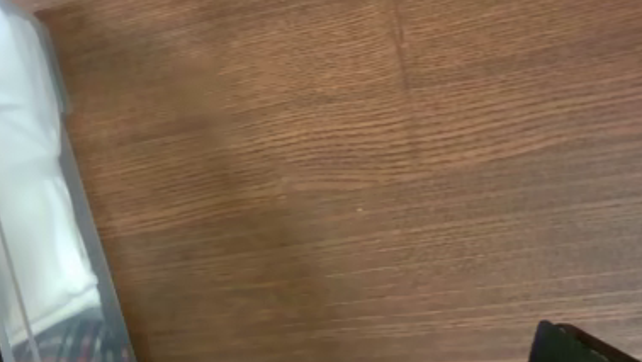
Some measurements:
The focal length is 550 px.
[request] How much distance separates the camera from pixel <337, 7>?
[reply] Approximately 30 centimetres.
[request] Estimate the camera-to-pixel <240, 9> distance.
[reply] Approximately 31 centimetres.
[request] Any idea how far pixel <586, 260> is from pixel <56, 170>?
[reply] Approximately 27 centimetres.
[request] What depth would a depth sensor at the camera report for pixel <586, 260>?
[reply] Approximately 28 centimetres.
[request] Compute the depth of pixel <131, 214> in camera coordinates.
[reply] Approximately 31 centimetres.
